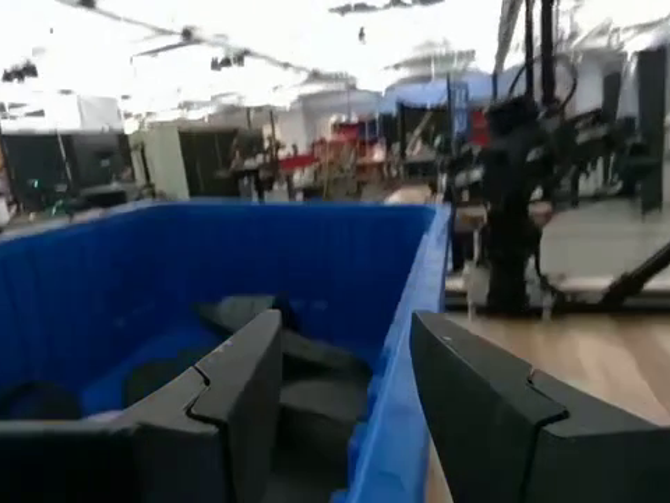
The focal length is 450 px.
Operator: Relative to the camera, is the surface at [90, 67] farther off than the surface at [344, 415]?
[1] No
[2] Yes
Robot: 2
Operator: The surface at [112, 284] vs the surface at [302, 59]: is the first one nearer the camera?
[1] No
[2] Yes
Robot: 2
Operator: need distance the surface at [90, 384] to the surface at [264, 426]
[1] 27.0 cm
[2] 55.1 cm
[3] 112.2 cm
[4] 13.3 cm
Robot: 2
